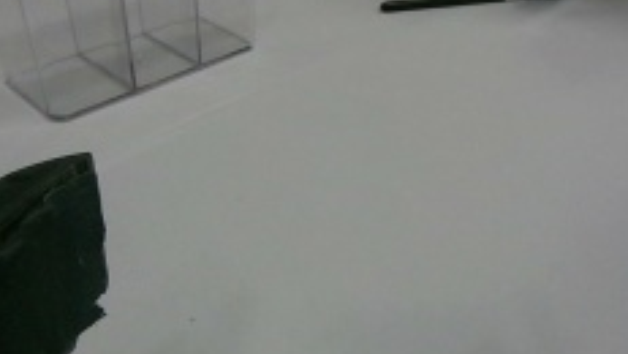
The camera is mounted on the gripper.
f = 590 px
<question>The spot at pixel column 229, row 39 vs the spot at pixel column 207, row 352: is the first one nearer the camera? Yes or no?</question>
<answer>No.</answer>
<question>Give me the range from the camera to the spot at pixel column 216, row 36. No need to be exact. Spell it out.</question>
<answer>Three hundred thirty-two millimetres.</answer>
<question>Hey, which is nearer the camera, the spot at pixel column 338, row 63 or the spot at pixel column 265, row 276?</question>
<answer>The spot at pixel column 265, row 276.</answer>
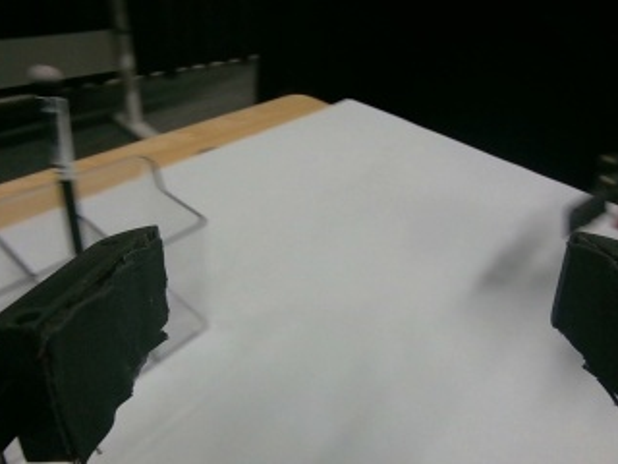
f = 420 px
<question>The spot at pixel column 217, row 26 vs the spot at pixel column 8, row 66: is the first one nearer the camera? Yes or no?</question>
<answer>No.</answer>
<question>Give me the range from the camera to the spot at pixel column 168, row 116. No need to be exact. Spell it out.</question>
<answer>One thousand nine hundred seventy-four millimetres.</answer>
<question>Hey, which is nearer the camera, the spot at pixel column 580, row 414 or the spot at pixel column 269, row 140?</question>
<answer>The spot at pixel column 580, row 414.</answer>
